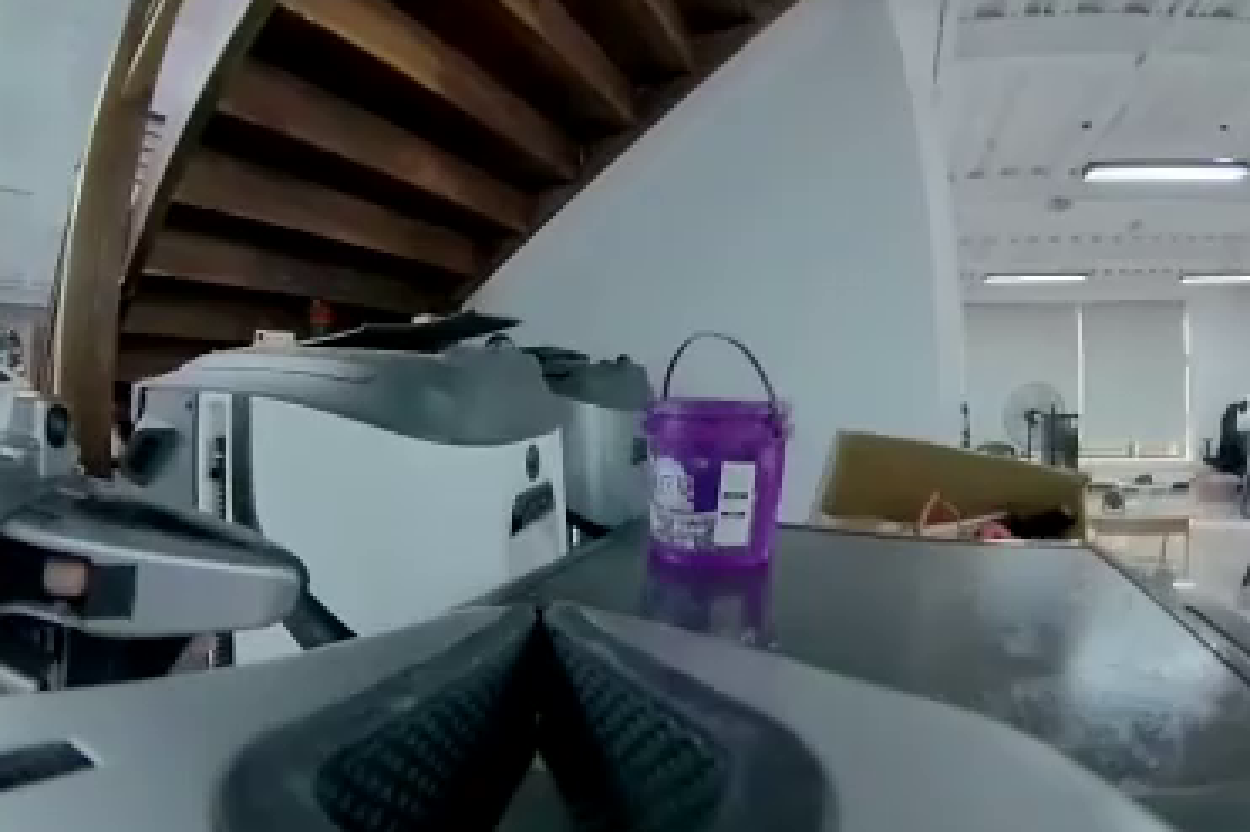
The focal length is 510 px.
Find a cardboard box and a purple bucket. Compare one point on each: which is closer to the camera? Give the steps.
Cardboard box: pixel (877, 483), depth ~ 93.7 cm
Purple bucket: pixel (712, 449), depth ~ 48.4 cm
Depths: 48.4 < 93.7
Answer: purple bucket
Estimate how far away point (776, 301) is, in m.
1.53
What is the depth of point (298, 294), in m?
1.59
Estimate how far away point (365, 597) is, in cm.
53.1
